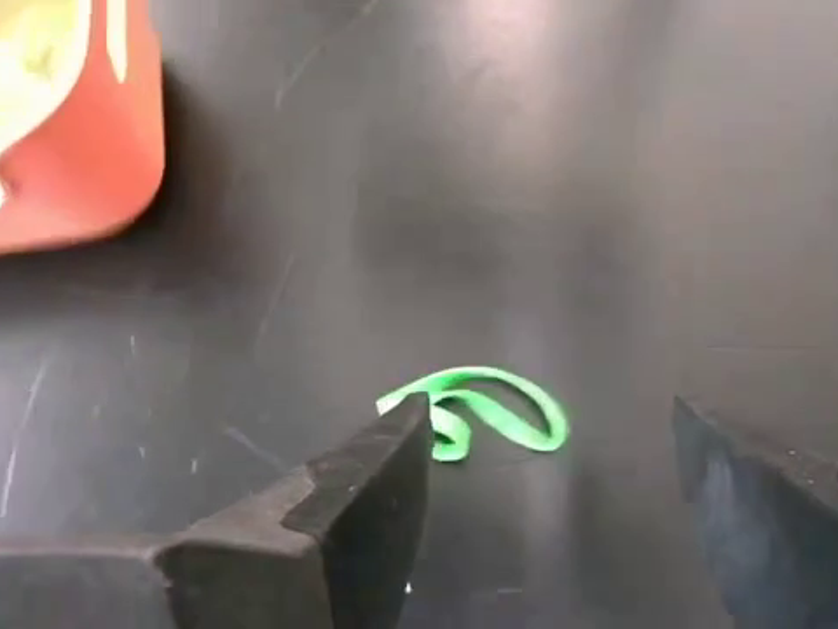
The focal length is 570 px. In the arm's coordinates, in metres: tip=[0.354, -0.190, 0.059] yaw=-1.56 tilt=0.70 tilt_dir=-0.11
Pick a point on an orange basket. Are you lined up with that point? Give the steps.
Orange basket: pixel (75, 168)
Where the gripper would land if lowered vertically: (517, 454)
Gap right in the image ≈ -0.120 m
Gap up in the image ≈ 0.069 m
Image right, in the arm's axes = (cos(yaw), sin(yaw)) = (cos(-1.56), sin(-1.56)) = (0.011, -1.000)
Image up, in the arm's axes = (-sin(yaw), cos(yaw)) = (1.000, 0.011)
Move = gap right × image right + gap up × image up = -0.120 × (0.011, -1.000) + 0.069 × (1.000, 0.011) = (0.068, 0.121) m
New position = tip + move = (0.354, -0.190) + (0.068, 0.121) = (0.422, -0.069) m
Distance to move = √(0.068² + 0.121²) = 0.139 m
Lined up (within 0.02 m)? 0.139 ≥ 0.02, so no
